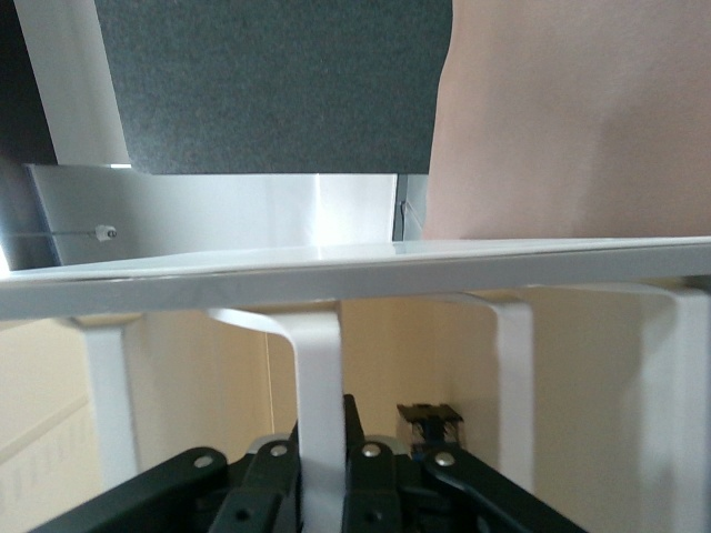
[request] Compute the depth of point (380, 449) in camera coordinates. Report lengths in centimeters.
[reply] 12.0 centimeters
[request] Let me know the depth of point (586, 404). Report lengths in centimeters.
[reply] 22.2 centimeters
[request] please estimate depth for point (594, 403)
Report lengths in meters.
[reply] 0.214 meters
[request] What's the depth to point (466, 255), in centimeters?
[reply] 13.3 centimeters
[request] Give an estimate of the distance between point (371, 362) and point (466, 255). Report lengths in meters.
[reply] 0.182 meters
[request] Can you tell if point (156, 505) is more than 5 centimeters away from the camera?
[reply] yes
